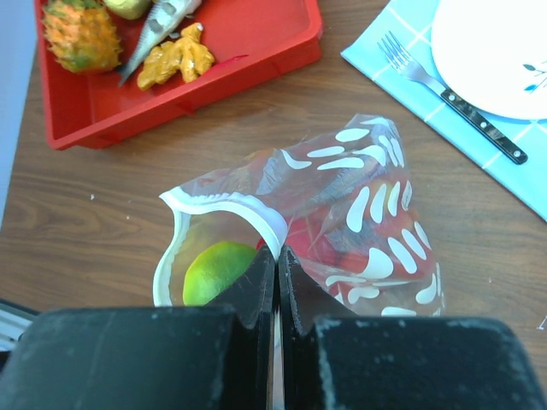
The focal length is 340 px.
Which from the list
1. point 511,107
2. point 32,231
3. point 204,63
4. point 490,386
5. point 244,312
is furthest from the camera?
point 32,231

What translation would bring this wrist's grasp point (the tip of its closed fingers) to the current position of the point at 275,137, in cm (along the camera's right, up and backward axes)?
(-0.5, 11.8, -31.5)

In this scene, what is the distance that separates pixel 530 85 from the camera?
35.7 centimetres

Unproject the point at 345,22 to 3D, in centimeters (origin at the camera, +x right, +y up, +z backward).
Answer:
(8.7, 25.0, -44.4)

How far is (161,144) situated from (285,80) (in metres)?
0.22

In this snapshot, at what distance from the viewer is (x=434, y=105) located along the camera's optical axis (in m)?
0.39

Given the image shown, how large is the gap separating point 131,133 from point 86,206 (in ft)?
0.51

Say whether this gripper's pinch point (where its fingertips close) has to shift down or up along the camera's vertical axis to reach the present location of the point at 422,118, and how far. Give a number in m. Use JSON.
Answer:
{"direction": "up", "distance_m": 0.127}

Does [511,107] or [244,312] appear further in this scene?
[511,107]

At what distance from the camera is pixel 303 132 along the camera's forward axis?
0.45 metres

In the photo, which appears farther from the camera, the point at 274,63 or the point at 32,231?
the point at 32,231

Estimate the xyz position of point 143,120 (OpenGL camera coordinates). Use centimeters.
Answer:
(-20.4, 13.3, -49.7)

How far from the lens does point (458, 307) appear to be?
0.37 metres

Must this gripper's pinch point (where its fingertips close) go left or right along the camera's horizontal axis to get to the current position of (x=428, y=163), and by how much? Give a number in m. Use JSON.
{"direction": "right", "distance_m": 0.176}

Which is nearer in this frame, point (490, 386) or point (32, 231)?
point (490, 386)

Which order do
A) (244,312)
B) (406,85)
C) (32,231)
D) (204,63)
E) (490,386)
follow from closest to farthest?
(490,386) → (244,312) → (406,85) → (204,63) → (32,231)

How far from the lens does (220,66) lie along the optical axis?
18.35 inches

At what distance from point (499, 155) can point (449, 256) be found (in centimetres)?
12.4

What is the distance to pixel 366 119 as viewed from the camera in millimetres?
421

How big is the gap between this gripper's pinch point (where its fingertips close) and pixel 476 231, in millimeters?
313

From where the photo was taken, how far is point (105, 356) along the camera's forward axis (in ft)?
0.10

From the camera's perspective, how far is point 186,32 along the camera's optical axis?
1.652 ft

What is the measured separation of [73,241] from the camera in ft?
1.90

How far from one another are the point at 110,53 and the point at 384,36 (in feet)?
1.35

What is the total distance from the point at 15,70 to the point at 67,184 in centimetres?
26.9

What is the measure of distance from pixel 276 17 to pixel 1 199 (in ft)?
2.05

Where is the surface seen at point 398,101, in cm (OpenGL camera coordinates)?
(14.4, 13.3, -40.8)
